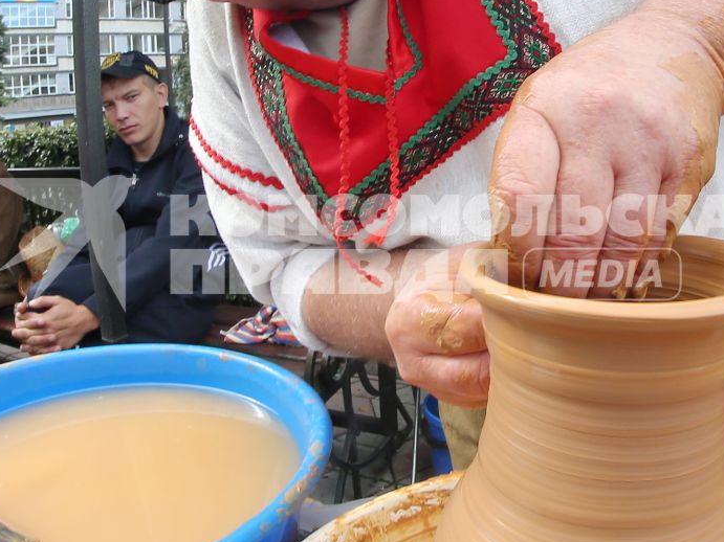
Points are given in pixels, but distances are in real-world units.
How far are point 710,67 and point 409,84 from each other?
552 millimetres

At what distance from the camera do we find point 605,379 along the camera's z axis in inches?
30.2

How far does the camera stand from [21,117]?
41.3 metres

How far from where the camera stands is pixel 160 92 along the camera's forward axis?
4108 millimetres

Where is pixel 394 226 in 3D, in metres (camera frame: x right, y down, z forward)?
(0.06, -0.08, 1.49)

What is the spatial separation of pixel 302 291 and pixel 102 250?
2.23 meters

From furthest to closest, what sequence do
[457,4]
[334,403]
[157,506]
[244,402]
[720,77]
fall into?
[334,403] → [244,402] → [157,506] → [457,4] → [720,77]

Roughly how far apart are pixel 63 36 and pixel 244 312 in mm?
56900

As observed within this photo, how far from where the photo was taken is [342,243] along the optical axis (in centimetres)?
158

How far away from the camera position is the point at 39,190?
5907 mm

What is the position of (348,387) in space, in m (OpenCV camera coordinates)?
(-0.05, 0.50, 3.59)

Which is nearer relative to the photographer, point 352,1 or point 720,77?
point 720,77

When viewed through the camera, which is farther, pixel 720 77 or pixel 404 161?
pixel 404 161

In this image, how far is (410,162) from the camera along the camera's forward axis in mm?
1402

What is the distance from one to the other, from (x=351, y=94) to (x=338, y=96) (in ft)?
0.08

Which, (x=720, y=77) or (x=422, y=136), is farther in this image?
(x=422, y=136)

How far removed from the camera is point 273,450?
1.68 m

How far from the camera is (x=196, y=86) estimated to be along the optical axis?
64.8 inches

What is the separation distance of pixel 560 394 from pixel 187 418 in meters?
1.19

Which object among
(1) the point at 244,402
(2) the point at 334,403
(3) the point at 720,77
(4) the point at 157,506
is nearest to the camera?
(3) the point at 720,77

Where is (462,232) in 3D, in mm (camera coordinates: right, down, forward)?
(183, -72, 1468)

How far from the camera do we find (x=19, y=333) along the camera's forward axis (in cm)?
333

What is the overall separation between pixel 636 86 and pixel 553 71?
8cm
